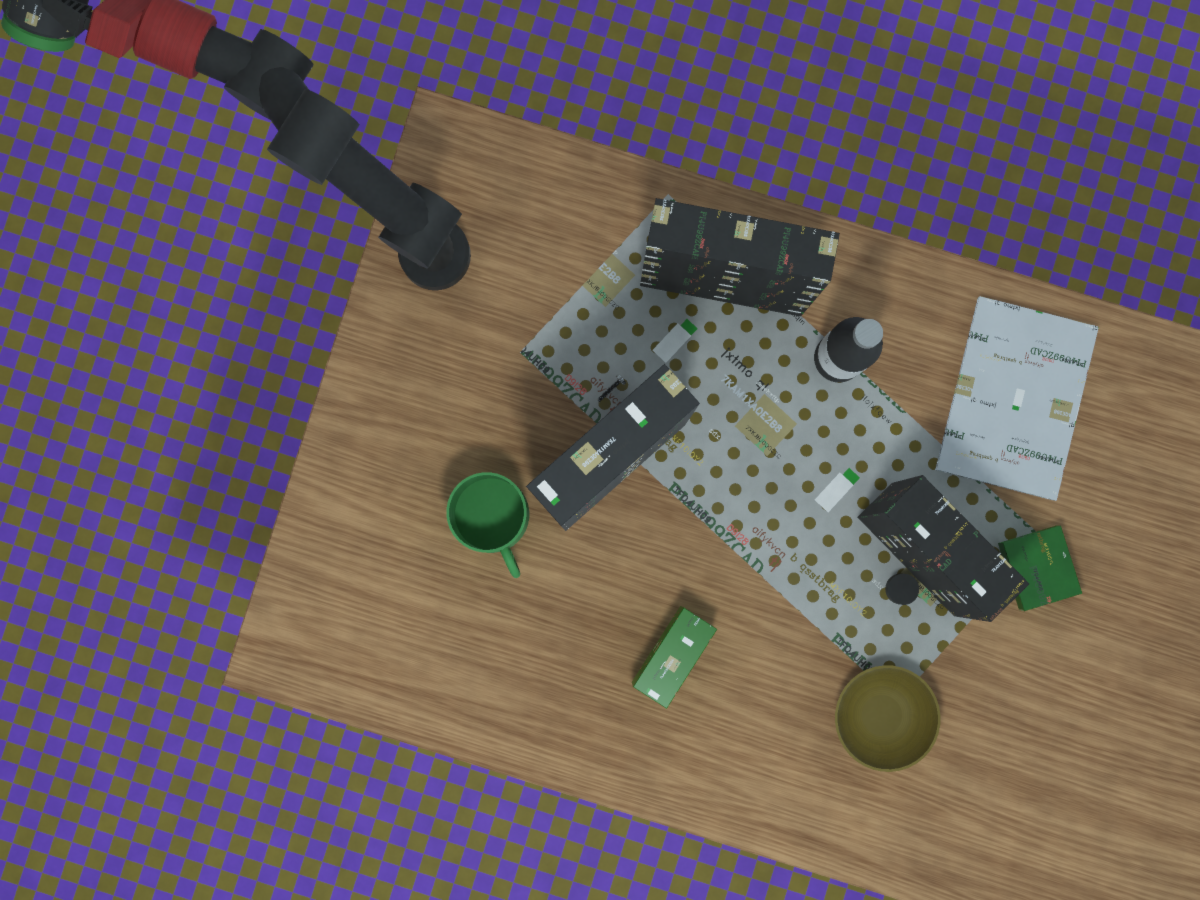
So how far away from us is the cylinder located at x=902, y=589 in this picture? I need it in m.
~2.06m
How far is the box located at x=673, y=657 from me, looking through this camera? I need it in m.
~2.00m
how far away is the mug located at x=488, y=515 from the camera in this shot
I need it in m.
~2.08m
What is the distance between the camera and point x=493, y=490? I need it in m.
~2.09m
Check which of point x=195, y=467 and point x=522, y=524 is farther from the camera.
point x=195, y=467
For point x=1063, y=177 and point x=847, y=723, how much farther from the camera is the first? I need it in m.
~0.91m
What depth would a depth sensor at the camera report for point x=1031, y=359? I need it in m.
~2.09m
